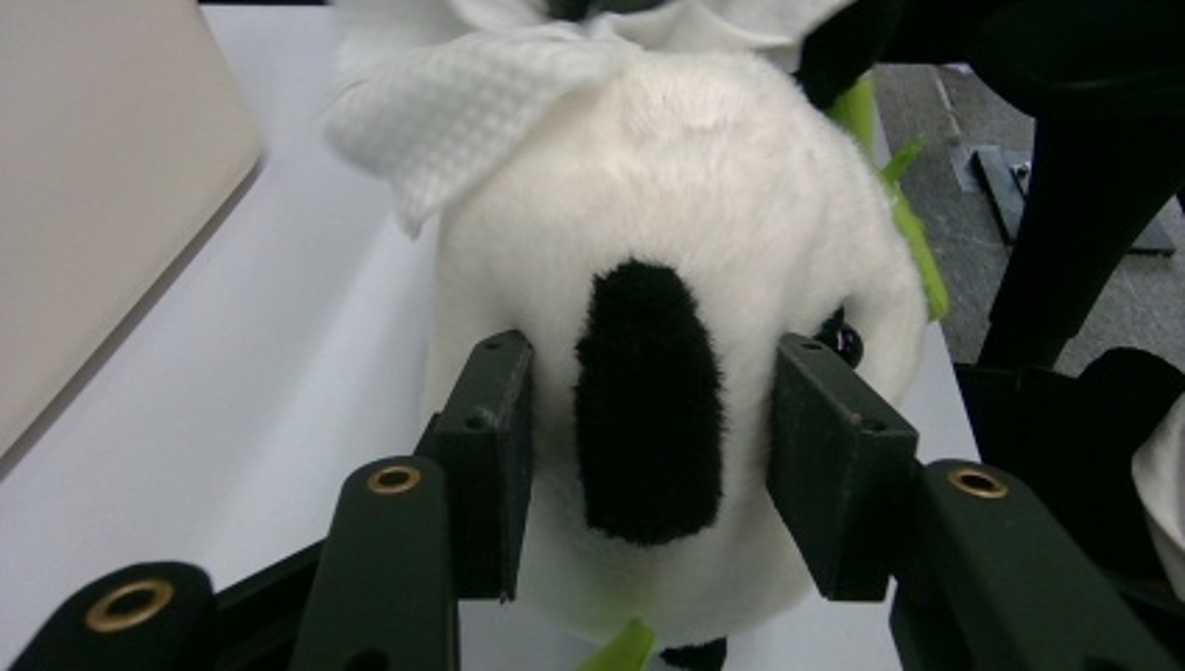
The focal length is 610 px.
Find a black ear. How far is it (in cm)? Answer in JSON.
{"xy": [649, 401], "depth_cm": 9.1}
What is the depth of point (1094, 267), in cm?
39.7
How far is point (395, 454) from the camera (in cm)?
21.8
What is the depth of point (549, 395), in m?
0.097
